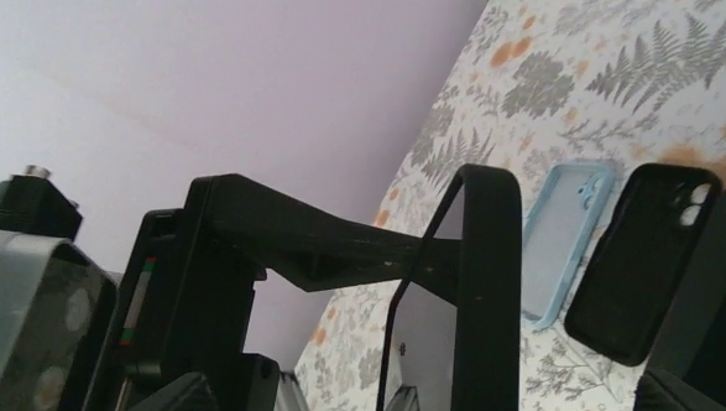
please estimate depth for point 26,315
Roughly is fine. Answer in a sentence.
=> In camera coordinates, point 26,315 has a depth of 5 inches.
Camera distance of point 695,35? Roughly is fine. Answer in a sentence.
=> The range from the camera to point 695,35 is 17 inches.
I'd like the distance from the camera to point 98,34. Roughly is fine. Answer in a sentence.
=> From where the picture was taken, point 98,34 is about 29 inches away.
For this image, is the camera closer to point 675,250 or not, when compared with point 531,370? (Y/N)
=> Y.
Which of these two is further from the camera: point 549,17, point 212,198? Answer in a sentence.
=> Between point 549,17 and point 212,198, the one lying at greater depth is point 549,17.
